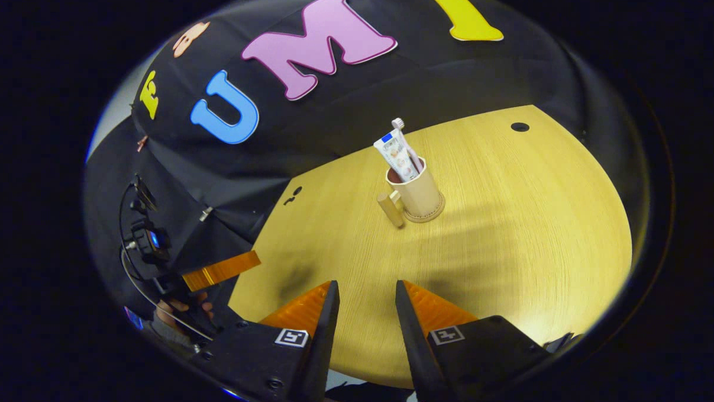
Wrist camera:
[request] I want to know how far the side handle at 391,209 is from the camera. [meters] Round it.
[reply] 0.33
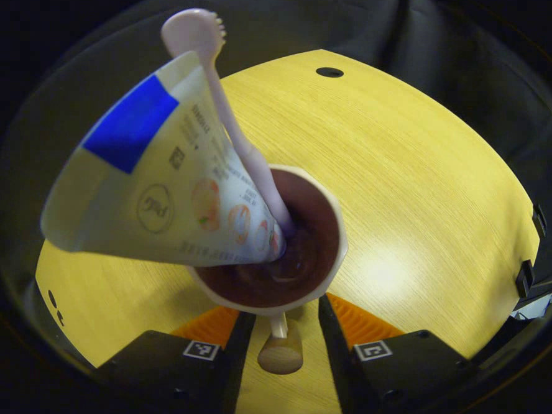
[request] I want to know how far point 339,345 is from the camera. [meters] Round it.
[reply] 0.07
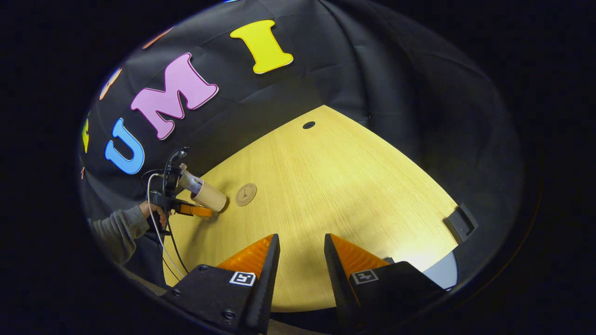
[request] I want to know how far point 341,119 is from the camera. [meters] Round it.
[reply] 0.49
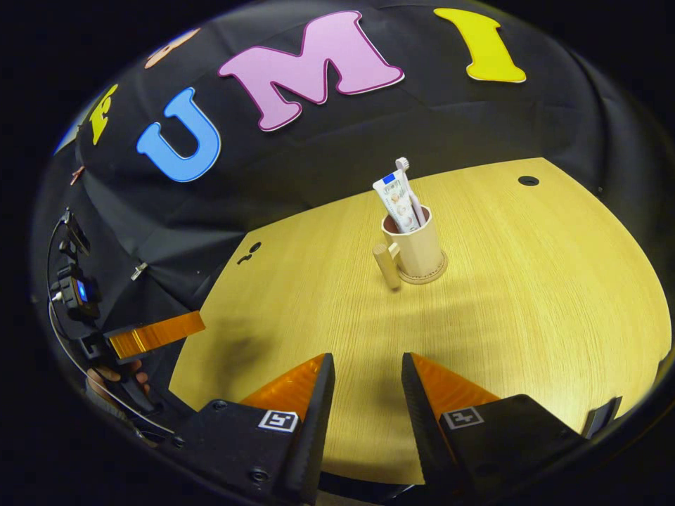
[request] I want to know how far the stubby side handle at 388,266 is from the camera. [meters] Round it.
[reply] 0.31
